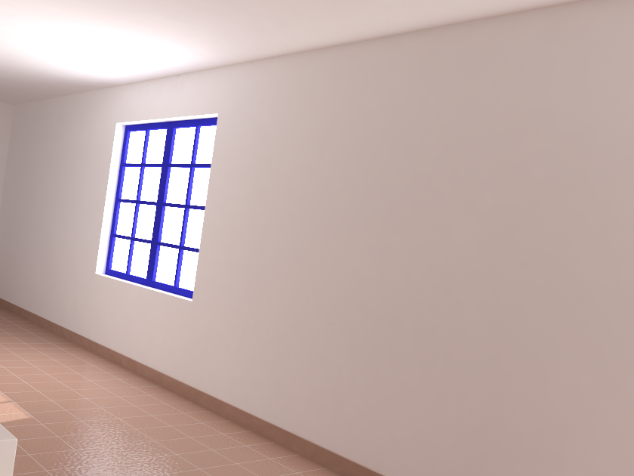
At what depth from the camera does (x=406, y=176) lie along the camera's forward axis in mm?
3638

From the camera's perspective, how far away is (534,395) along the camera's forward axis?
2946 millimetres

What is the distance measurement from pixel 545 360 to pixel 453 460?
699mm

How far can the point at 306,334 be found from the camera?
4086 millimetres

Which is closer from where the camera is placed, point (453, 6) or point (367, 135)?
point (453, 6)

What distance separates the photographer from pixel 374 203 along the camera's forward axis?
379cm

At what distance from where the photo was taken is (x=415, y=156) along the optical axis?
11.8ft

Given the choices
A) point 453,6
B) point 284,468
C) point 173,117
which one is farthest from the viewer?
point 173,117

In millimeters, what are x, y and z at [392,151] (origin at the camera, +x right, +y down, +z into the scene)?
(423, -481, 3732)

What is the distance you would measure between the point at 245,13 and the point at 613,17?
6.38ft

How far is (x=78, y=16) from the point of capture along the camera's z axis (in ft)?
14.2

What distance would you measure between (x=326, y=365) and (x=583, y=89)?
2045 mm

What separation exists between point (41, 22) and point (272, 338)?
2651 mm

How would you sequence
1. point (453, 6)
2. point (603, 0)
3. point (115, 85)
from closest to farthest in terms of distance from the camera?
point (603, 0)
point (453, 6)
point (115, 85)

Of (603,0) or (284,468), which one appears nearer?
(603,0)

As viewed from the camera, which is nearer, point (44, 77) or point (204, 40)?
point (204, 40)

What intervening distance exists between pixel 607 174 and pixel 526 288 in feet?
1.99

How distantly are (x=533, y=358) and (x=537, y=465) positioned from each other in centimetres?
46

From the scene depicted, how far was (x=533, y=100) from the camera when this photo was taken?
3119mm

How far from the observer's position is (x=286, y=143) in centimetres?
444

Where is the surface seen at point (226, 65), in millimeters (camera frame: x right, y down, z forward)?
(-681, -1291, 5043)

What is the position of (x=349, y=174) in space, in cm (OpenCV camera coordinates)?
(19, -38, 396)

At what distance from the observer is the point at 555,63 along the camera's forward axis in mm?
3059
